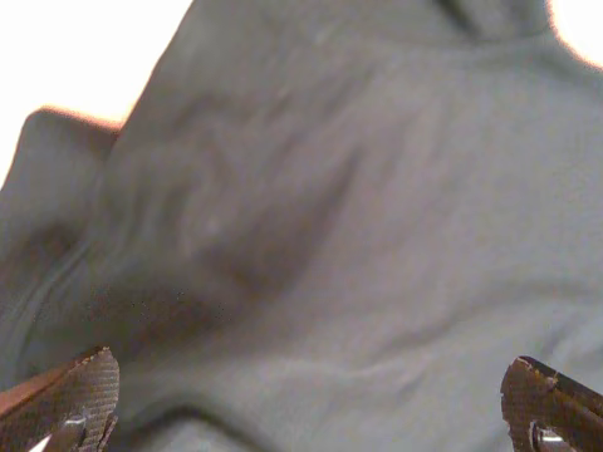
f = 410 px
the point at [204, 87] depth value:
22.4 cm.
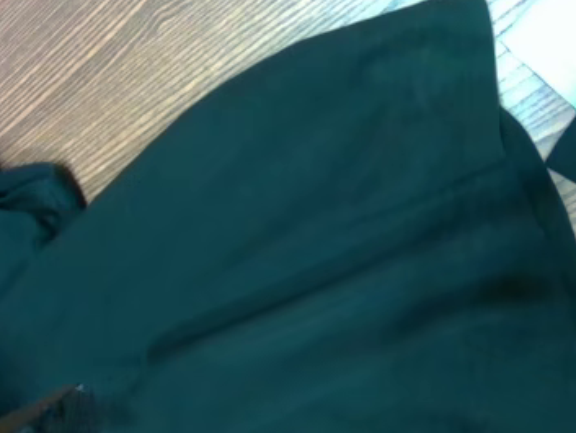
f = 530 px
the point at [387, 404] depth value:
35.5 cm.
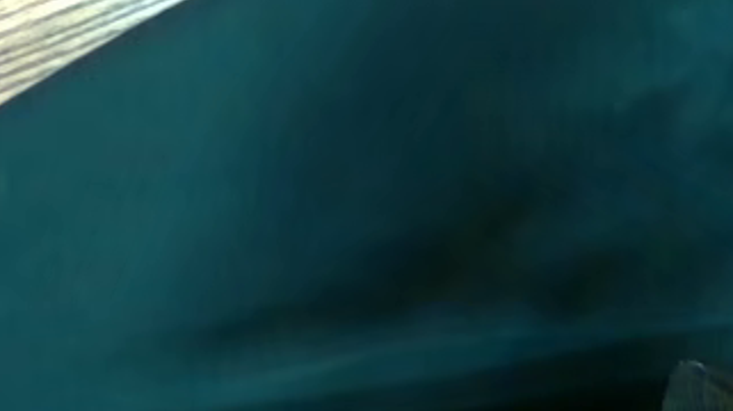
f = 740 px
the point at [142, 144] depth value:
21.6 cm.
